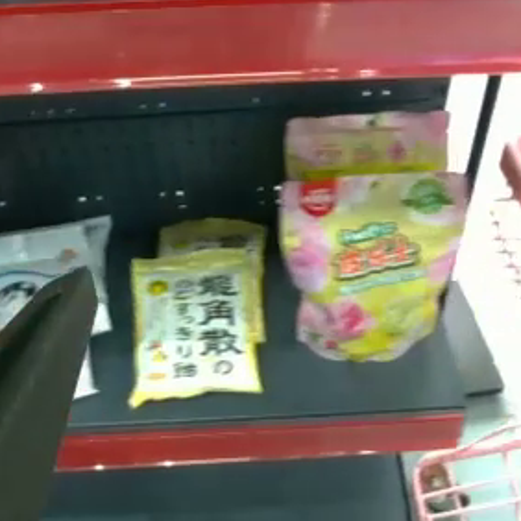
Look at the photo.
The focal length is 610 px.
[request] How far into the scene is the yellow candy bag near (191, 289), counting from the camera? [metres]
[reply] 0.685 metres
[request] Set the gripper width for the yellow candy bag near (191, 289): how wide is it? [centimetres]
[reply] 11.9 centimetres
